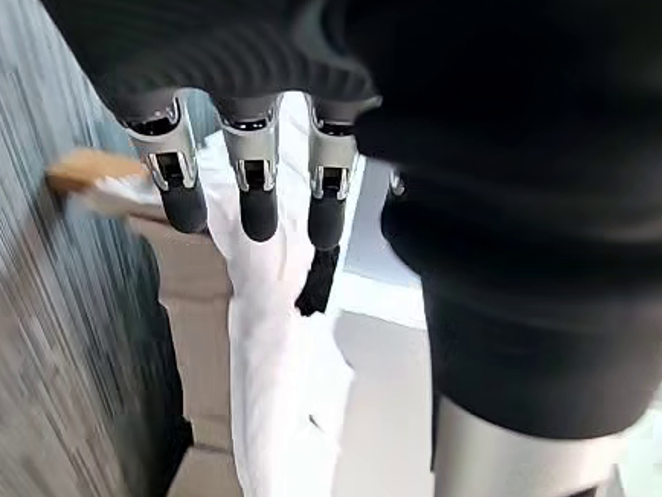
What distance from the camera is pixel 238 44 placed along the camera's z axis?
0.234 feet

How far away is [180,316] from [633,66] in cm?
89.5

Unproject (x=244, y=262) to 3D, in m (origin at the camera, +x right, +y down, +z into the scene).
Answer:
(-0.148, 0.026, 0.817)

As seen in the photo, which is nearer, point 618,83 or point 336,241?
point 618,83

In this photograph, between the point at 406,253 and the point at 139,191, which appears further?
the point at 139,191

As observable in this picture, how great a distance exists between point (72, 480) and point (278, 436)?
1.882ft

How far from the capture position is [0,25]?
0.719m

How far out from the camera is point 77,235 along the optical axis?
0.981 m

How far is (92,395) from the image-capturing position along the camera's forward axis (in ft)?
3.739

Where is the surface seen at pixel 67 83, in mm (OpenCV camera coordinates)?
(-463, -286, 885)

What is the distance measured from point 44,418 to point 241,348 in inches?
19.16

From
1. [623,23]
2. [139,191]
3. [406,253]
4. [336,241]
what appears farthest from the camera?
[139,191]

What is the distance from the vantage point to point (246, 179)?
17.2 centimetres

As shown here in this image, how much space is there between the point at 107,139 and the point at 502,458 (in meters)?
1.112

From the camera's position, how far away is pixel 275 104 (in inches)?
5.49

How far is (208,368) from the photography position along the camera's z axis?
92.4cm

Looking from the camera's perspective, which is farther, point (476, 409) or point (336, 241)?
point (336, 241)

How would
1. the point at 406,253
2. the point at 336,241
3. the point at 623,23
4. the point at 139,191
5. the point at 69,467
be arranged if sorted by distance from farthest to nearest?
the point at 69,467
the point at 139,191
the point at 336,241
the point at 406,253
the point at 623,23

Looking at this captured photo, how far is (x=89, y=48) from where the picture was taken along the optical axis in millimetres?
79

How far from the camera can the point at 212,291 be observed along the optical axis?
2.760ft

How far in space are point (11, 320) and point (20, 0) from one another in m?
0.510

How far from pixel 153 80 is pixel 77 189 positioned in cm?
90.7

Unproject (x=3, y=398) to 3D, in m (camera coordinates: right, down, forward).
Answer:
(-0.611, 0.279, 0.849)
